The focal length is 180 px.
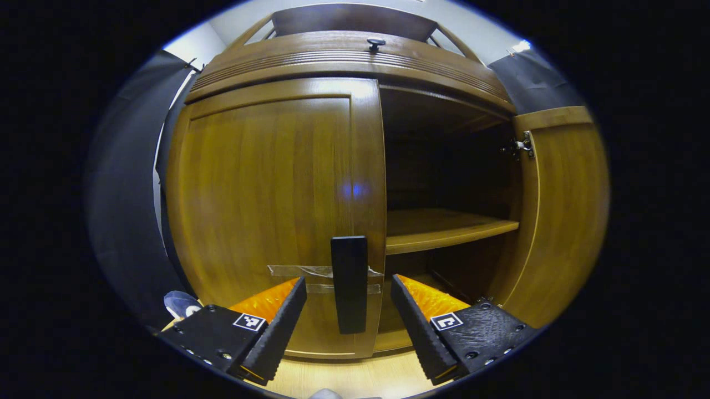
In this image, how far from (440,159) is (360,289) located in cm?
48.7

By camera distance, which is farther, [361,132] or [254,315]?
[361,132]

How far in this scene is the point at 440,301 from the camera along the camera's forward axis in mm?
88

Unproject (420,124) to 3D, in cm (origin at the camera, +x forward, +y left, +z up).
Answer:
(32.6, -14.3, 18.5)

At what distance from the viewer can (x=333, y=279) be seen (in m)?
0.14

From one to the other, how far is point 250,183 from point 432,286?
0.55 meters

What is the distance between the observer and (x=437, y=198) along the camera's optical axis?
1.695 feet

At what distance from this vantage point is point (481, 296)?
0.862ft

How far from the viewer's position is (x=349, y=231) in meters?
0.17

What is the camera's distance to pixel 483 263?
28.8 centimetres

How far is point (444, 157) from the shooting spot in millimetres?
458

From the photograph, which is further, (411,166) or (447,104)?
(411,166)

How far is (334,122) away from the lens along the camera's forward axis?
15.6cm

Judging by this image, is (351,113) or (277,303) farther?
(351,113)

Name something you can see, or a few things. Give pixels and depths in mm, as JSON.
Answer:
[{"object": "flat shelf", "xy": [444, 228], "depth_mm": 227}]

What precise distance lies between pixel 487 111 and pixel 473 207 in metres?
0.25

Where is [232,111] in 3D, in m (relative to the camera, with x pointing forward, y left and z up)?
(0.138, 0.133, 0.113)

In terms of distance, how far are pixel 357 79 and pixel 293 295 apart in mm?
242
